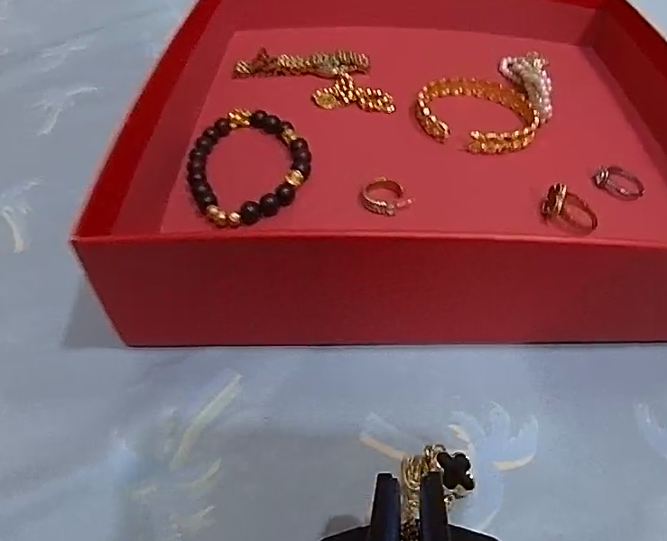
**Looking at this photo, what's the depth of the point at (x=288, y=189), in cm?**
21.4

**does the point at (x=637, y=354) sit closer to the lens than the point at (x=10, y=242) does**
yes

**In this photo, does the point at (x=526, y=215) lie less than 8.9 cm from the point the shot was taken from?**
no

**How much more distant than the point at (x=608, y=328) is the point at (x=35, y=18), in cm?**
19.9

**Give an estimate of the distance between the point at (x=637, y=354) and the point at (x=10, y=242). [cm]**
25.1

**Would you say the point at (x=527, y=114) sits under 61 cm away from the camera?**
yes

